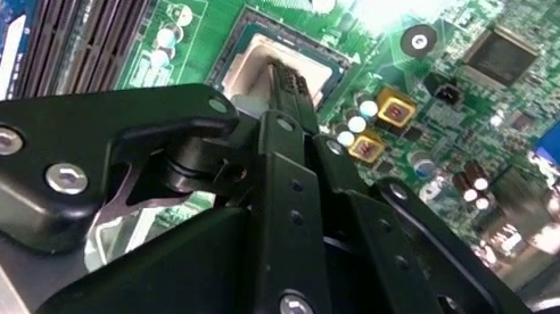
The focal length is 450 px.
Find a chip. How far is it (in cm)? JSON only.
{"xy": [500, 58], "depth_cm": 15.6}
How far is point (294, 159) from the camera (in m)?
0.104
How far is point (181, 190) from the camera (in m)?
0.111
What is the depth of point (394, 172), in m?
0.186
